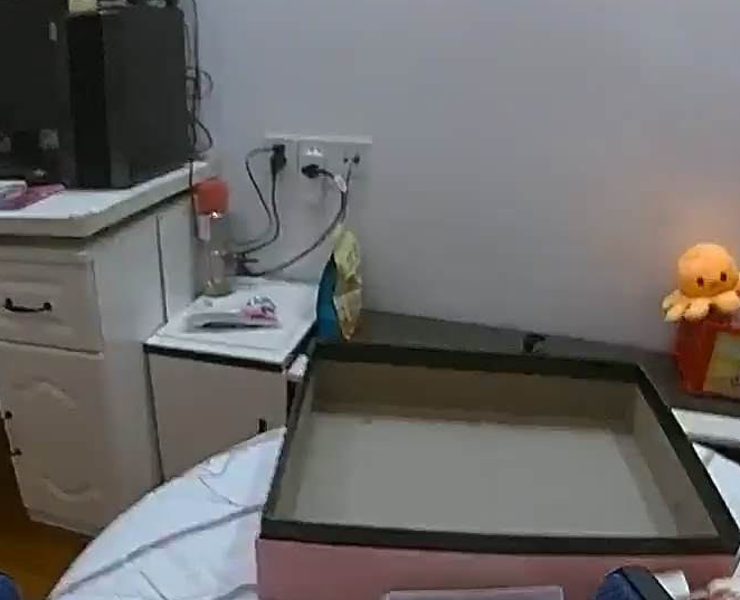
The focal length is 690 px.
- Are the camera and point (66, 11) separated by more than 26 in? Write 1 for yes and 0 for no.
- 1
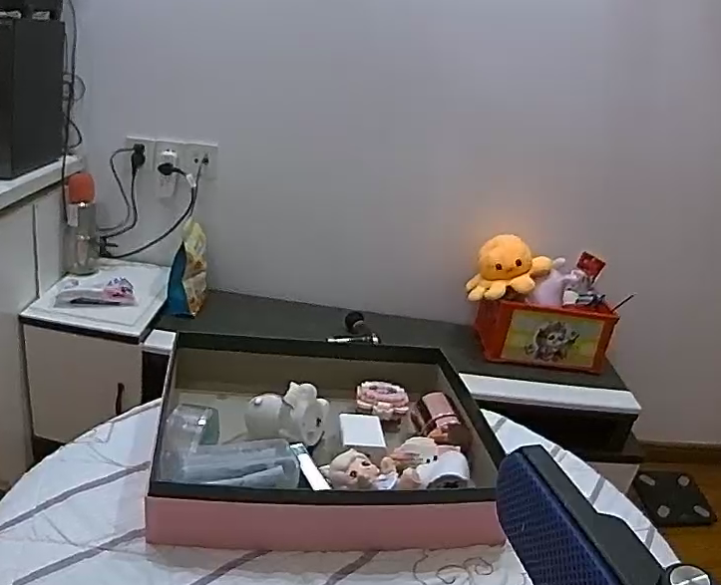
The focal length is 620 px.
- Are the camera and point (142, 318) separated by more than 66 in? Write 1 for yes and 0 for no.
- 0
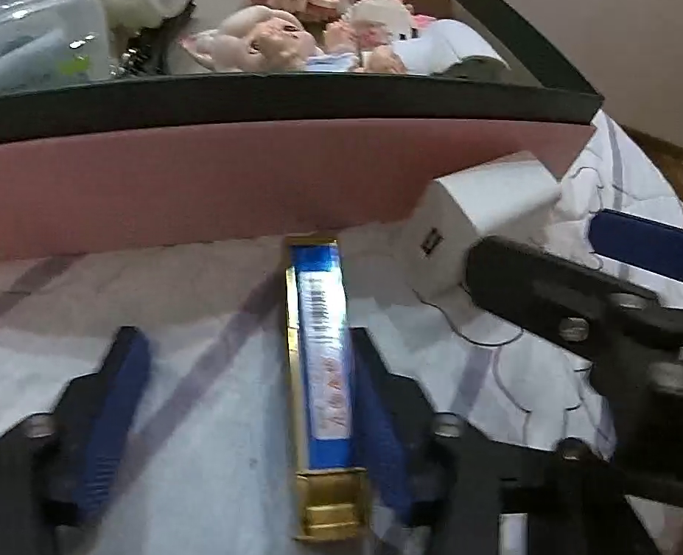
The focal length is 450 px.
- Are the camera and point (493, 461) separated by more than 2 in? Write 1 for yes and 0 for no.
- 1
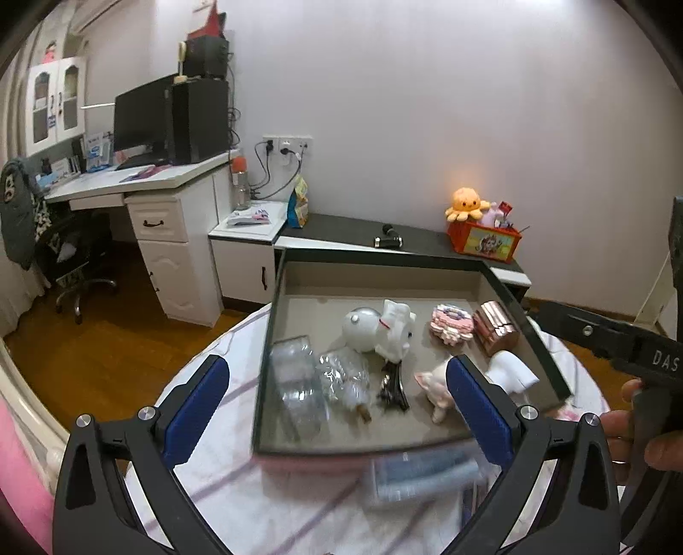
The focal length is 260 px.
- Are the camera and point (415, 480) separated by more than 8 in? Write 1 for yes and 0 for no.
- 0
